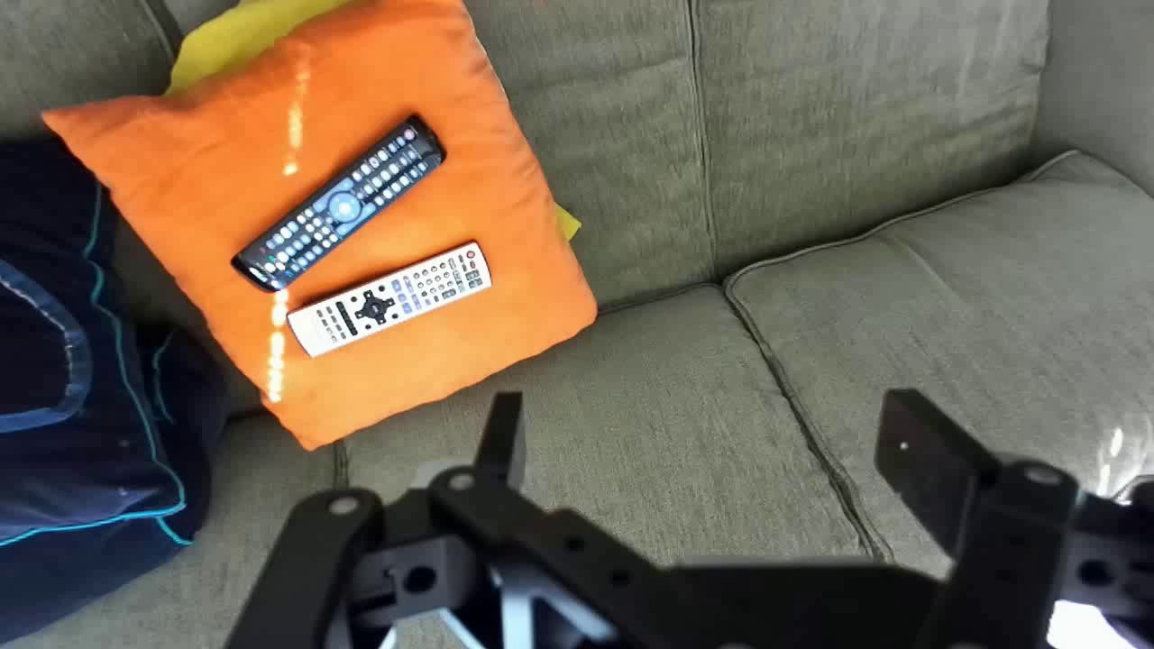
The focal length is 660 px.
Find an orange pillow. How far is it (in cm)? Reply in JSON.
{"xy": [506, 315], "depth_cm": 71.3}
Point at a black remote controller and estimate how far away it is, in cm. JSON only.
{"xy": [337, 205], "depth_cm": 58.7}
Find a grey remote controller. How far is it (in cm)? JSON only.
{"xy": [389, 298], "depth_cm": 64.2}
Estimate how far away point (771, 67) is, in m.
0.862
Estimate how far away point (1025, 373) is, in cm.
78.7
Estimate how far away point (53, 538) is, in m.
0.612
